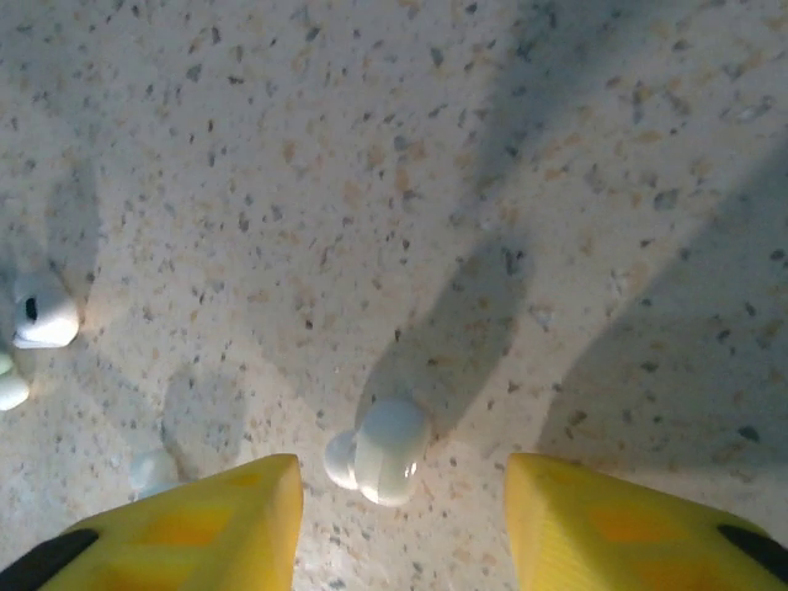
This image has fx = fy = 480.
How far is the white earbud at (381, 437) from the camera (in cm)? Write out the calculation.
Actual span ≈ 2.0 cm
Edge pixels: (362, 494), (394, 399)
Span in pixels = sqrt((394 - 362)^2 + (494 - 399)^2) = 100 px
Distance = focal length * actual span / span in pixels = 480 * 2.0 / 100 = 9.6 cm
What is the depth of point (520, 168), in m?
0.082
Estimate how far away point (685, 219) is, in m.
0.073
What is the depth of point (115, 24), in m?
0.112
